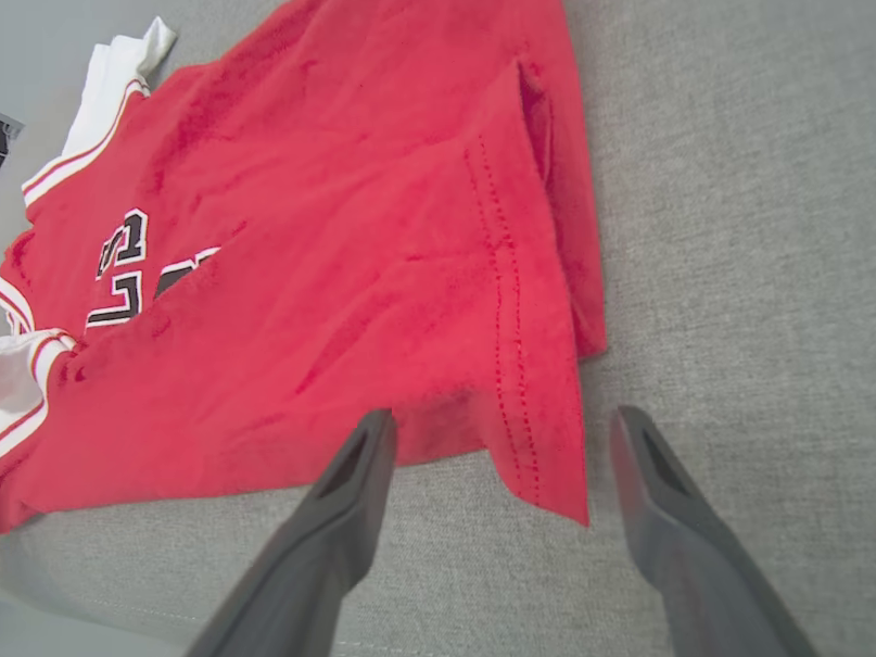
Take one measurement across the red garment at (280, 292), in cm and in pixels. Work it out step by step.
True size: about 18.1 cm
Edges: (276, 11), (284, 485)
Size in the image = sqrt((284 - 276)^2 + (485 - 11)^2) = 474 px
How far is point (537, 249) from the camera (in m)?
0.134
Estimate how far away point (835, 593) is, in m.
0.105
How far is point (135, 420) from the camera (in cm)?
23.2
